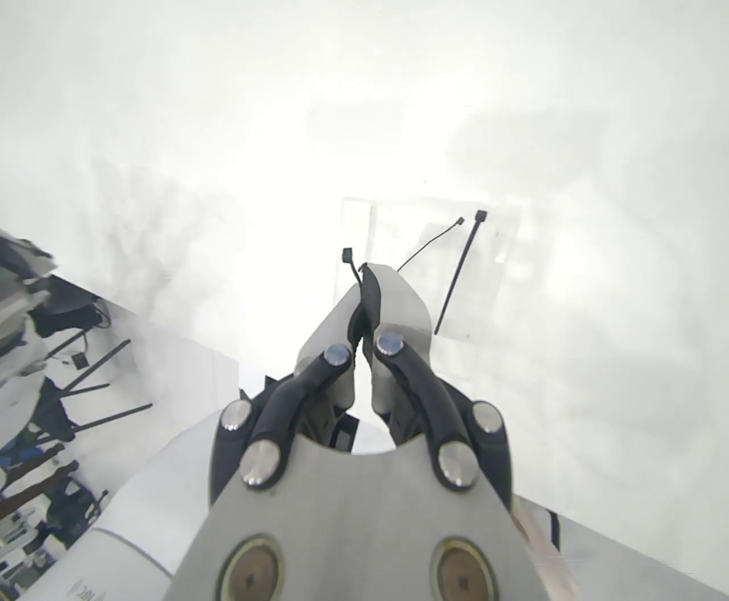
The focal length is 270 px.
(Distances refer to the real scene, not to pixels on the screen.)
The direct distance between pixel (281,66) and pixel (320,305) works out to 7.0 inches.
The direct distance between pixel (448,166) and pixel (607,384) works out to 6.7 inches.
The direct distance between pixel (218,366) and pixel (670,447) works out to 69.8 inches.
